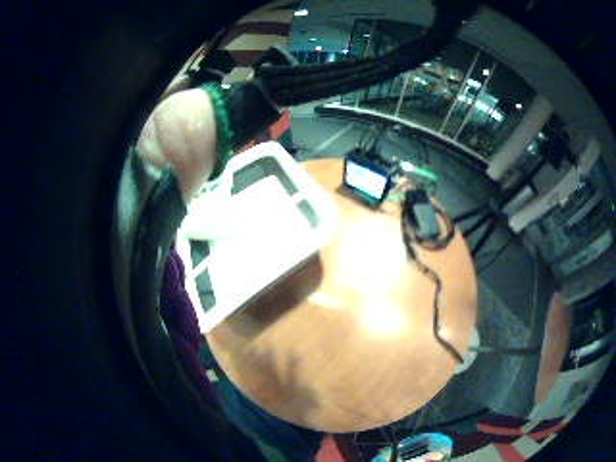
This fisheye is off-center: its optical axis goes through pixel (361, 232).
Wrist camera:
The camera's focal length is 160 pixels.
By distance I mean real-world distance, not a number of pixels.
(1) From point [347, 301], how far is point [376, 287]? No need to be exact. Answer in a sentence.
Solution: Point [376, 287] lies at a distance from point [347, 301] of about 0.06 m.
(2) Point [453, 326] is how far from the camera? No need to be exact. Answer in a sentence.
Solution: In camera coordinates, point [453, 326] has a depth of 0.25 m.
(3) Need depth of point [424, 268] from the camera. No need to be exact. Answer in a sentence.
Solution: Relative to the camera, point [424, 268] sits at a depth of 0.31 m.
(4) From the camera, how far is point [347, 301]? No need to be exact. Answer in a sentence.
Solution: Measured from the camera, point [347, 301] is 0.27 m away.
